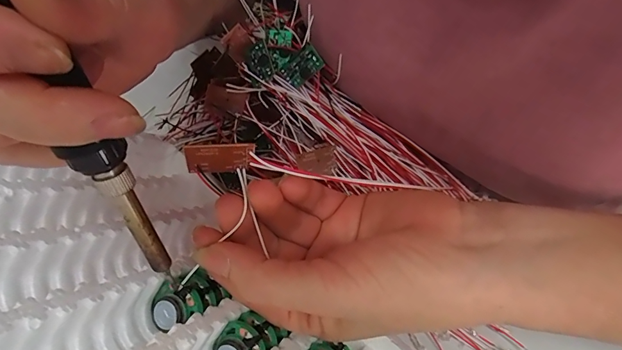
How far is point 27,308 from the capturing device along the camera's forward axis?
0.130 metres

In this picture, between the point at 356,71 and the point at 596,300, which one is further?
the point at 356,71

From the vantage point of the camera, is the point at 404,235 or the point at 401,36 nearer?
the point at 404,235

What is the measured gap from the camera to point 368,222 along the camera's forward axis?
0.664 ft

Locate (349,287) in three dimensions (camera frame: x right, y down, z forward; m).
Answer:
(0.015, 0.044, 0.153)

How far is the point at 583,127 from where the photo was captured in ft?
0.601

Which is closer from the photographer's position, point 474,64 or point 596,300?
point 596,300

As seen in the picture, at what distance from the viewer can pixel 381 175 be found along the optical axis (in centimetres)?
26.4

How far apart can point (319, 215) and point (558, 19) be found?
142mm

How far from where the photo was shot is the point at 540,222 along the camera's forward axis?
0.174 meters

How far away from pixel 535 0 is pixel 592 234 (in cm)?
10.6

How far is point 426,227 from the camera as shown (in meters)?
0.169

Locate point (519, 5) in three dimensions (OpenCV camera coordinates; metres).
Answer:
(0.093, -0.076, 0.177)

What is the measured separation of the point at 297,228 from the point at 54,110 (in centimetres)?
12.4

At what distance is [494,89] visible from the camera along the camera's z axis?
20.3 centimetres

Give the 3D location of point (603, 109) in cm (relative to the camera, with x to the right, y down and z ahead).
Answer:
(12.9, -2.9, 17.4)

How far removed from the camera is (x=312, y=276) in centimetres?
15.6

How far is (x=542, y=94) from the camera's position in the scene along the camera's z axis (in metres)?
0.189

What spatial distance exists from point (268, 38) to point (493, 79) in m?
0.146

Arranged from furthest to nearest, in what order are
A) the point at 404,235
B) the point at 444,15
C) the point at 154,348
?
the point at 444,15 > the point at 404,235 > the point at 154,348

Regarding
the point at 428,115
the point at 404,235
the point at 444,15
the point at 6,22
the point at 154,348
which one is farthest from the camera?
the point at 428,115

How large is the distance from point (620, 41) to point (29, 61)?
0.208m

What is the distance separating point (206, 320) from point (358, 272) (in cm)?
7.1
